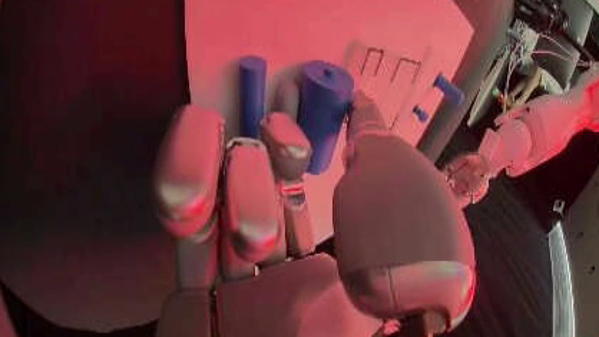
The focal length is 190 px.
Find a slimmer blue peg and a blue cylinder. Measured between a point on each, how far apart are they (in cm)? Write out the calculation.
Slimmer blue peg: pixel (251, 93), depth: about 9.4 cm
Blue cylinder: pixel (320, 111), depth: about 11.1 cm
Offset in the image plane: about 3.6 cm
Depth offset = 11.1 - 9.4 = 1.7 cm
Distance = sqrt(offset in the image plane^2 + depth offset^2) = sqrt(3.6^2 + 1.7^2) = 4.0 cm
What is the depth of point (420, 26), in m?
0.167
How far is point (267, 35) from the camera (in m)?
0.097
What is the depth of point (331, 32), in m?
0.119
